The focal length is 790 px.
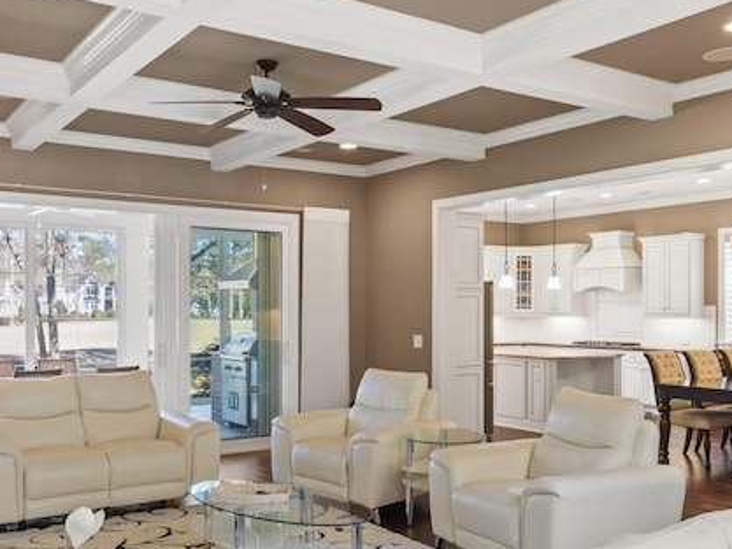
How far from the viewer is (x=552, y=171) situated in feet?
20.2

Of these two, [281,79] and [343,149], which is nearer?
[281,79]

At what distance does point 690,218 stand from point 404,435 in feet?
21.4

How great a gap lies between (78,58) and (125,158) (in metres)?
2.29

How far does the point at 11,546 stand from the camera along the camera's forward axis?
4344 mm

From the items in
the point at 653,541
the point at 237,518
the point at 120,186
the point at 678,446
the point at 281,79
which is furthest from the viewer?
the point at 678,446

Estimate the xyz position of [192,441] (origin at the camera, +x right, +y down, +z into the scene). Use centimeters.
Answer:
(-117, 113, 525)

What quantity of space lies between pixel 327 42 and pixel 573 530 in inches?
101

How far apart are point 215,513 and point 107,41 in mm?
2549

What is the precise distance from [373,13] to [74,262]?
5.53 m

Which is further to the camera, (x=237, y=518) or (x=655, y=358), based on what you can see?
(x=655, y=358)

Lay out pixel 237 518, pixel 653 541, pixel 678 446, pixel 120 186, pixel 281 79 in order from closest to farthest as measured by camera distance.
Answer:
pixel 653 541 → pixel 237 518 → pixel 281 79 → pixel 120 186 → pixel 678 446

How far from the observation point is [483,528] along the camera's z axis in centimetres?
396

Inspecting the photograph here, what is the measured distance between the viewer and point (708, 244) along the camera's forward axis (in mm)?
9833

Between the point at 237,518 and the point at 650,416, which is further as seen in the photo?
the point at 650,416

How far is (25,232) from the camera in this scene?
314 inches

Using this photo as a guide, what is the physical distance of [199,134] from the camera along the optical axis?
6395 mm

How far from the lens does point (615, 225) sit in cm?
1079

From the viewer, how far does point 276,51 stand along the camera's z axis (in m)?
4.53

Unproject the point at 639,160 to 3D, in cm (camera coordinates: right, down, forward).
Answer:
(187, -78, 552)

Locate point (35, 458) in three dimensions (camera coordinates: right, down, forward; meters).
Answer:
(-2.03, 1.14, 4.76)

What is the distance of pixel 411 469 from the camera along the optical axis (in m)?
4.90

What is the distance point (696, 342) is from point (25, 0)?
8592 millimetres
